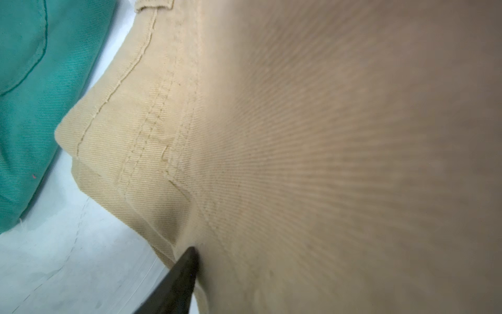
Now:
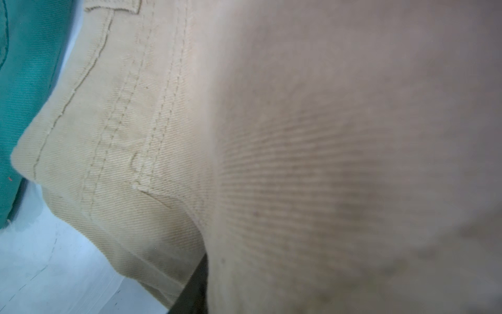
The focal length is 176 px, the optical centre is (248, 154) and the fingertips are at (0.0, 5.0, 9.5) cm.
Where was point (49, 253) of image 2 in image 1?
[67, 252]
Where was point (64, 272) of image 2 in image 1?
[86, 271]
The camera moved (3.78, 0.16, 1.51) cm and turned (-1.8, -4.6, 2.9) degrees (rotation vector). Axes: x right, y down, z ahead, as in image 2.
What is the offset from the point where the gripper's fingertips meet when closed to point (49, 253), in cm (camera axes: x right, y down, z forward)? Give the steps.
Same point in image 1: (67, 252)
Lens distortion: small
With the camera's turn undone = (67, 252) rotated by (1.8, 4.6, -2.9) degrees = (101, 246)
Parallax in x = 101 - 49 = 52 px
Pixels from centre = 101 - 248 = -147 px
Depth = (focal length * move right - pixels from centre * move ahead) / parallax = (176 * 3.78 - (-147) * 1.51) / 52 = (665.28 - (-221.97)) / 52 = 887.25 / 52 = 17.1 cm
Right of the camera: about -19.4 cm
Down from the camera: about 9.0 cm
From the fingertips = (right, down, depth) - fingertips = (-19.4, 9.0, 17.1) - (0.0, 5.0, 9.5) = (-19.4, 4.0, 7.6) cm
Between the fingers? no
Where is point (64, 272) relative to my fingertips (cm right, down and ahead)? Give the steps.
Same point in image 1: (86, 271)
Lens distortion: small
With the camera's turn undone = (86, 271) rotated by (1.8, 4.6, -2.9) degrees = (118, 263)
Parallax in x = 118 - 64 = 54 px
Pixels from centre = 118 - 248 = -130 px
Depth = (focal length * move right - pixels from centre * move ahead) / parallax = (176 * 3.78 - (-130) * 1.51) / 54 = (665.28 - (-196.3)) / 54 = 861.58 / 54 = 16.0 cm
Right of the camera: about -16.8 cm
Down from the camera: about 10.1 cm
From the fingertips = (right, down, depth) - fingertips = (-16.8, 10.1, 16.0) - (0.0, 5.0, 9.5) = (-16.8, 5.1, 6.5) cm
Between the fingers? no
